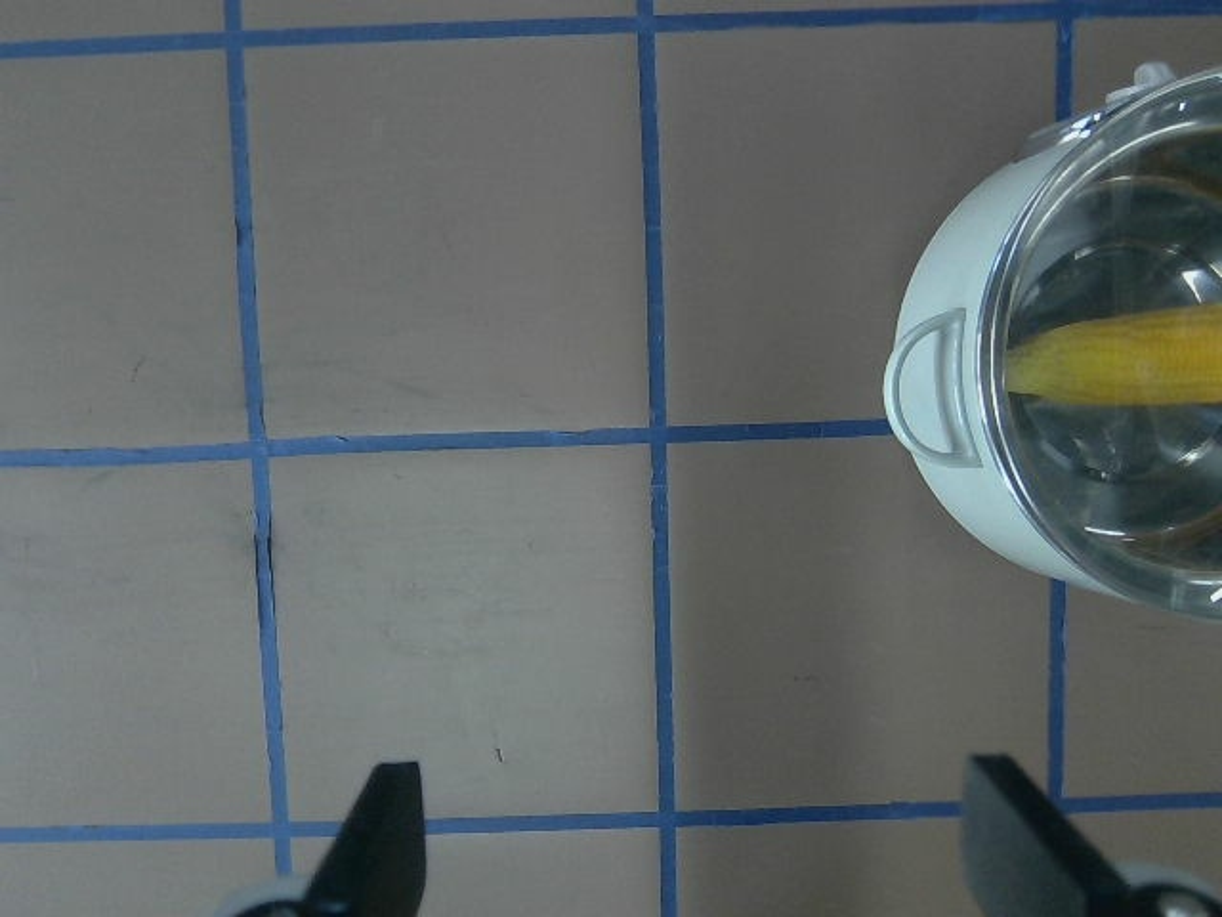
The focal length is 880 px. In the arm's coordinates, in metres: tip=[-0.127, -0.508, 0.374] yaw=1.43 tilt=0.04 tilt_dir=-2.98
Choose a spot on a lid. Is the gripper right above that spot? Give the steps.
Lid: at (1100, 323)
Going straight down, the gripper lands at: (645, 517)
Offset right in the picture ~ 0.228 m
Offset up in the picture ~ 0.107 m
Picture right, in the arm's axes = (cos(yaw), sin(yaw)) = (cos(1.43), sin(1.43)) = (0.140, 0.990)
Picture up, in the arm's axes = (-sin(yaw), cos(yaw)) = (-0.990, 0.140)
Move = offset right * picture right + offset up * picture up = 0.228 * (0.140, 0.990) + 0.107 * (-0.990, 0.140) = (-0.074, 0.241) m
New position = tip + move = (-0.127, -0.508) + (-0.074, 0.241) = (-0.201, -0.267) m
Distance to move = sqrt((-0.074)**2 + 0.241**2) = 0.252 m
Lined up (within 0.02 m)? 0.252 >= 0.02, so no
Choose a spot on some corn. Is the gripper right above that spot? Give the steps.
Corn: at (1152, 358)
Going straight down, the gripper lands at: (645, 517)
Offset right in the picture ~ 0.249 m
Offset up in the picture ~ 0.089 m
Picture right, in the arm's axes = (cos(yaw), sin(yaw)) = (cos(1.43), sin(1.43)) = (0.140, 0.990)
Picture up, in the arm's axes = (-sin(yaw), cos(yaw)) = (-0.990, 0.140)
Move = offset right * picture right + offset up * picture up = 0.249 * (0.140, 0.990) + 0.089 * (-0.990, 0.140) = (-0.053, 0.259) m
New position = tip + move = (-0.127, -0.508) + (-0.053, 0.259) = (-0.180, -0.249) m
Distance to move = sqrt((-0.053)**2 + 0.259**2) = 0.264 m
Lined up (within 0.02 m)? 0.264 >= 0.02, so no
